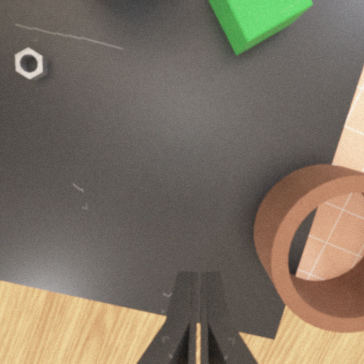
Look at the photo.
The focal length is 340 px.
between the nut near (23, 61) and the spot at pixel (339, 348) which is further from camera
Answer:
spot at pixel (339, 348)
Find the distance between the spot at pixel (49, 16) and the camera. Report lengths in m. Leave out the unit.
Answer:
0.213
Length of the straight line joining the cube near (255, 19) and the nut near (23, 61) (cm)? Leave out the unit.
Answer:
14.3
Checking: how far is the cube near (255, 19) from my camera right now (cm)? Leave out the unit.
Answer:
17.6
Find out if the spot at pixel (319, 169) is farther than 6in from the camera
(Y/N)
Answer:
Y
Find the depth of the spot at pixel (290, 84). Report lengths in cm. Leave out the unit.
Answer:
22.0
